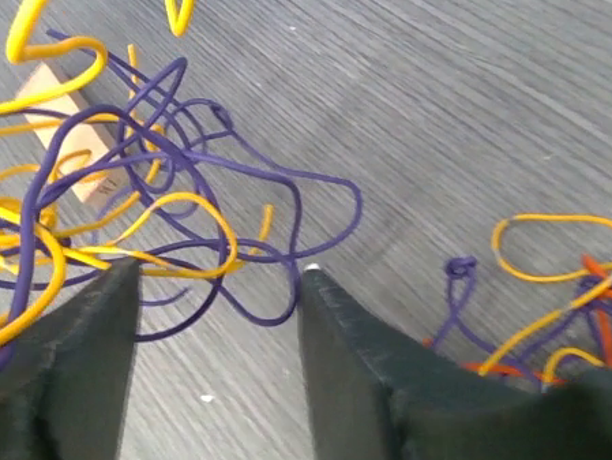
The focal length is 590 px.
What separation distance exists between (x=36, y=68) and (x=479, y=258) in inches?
9.12

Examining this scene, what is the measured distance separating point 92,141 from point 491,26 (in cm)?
16.1

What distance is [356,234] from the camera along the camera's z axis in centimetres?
20.9

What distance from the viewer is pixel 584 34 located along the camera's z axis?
0.20 metres

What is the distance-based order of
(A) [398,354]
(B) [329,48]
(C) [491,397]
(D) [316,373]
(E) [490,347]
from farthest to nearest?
(B) [329,48], (E) [490,347], (D) [316,373], (A) [398,354], (C) [491,397]

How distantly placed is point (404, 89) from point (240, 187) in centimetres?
7.1

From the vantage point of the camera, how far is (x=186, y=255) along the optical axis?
0.760ft

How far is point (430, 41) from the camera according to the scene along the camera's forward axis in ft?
0.70

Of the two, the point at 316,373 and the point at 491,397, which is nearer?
the point at 491,397

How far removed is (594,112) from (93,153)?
0.609 feet

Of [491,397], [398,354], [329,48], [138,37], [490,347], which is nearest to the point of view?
[491,397]

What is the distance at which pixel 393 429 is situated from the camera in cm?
6.8

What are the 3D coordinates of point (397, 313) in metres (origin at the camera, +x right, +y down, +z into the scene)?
(0.029, 0.027, 0.200)

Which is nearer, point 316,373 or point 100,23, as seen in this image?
point 316,373

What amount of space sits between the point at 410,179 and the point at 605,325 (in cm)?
7.1

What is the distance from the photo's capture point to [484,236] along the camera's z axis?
194 millimetres

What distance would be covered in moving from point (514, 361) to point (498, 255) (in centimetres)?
3.2

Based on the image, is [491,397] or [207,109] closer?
[491,397]

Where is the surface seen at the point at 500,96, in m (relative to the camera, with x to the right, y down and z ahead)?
(0.063, -0.044, 0.200)

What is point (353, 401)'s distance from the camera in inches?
3.44

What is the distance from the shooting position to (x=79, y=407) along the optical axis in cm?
8.7

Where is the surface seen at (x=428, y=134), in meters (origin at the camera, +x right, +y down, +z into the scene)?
(0.041, -0.033, 0.206)

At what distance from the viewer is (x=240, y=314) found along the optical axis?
0.22 meters
